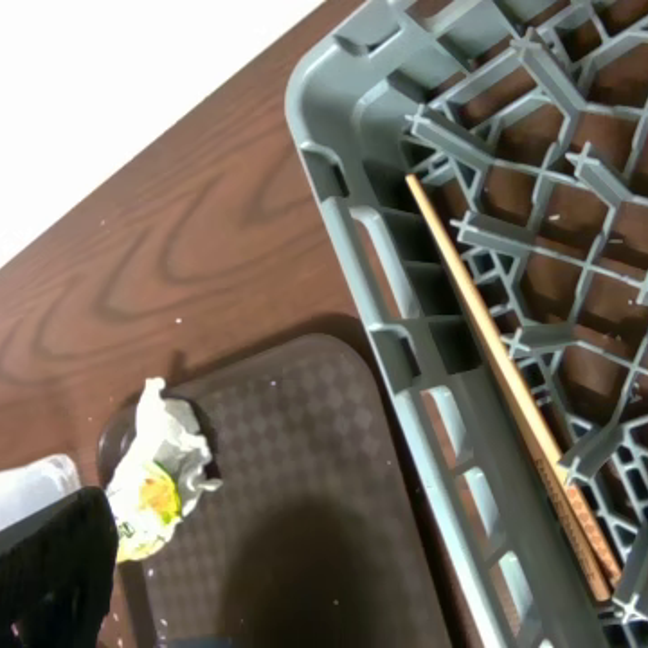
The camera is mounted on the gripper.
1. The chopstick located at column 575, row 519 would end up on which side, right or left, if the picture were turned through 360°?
Right
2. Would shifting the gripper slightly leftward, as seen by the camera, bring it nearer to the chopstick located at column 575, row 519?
No
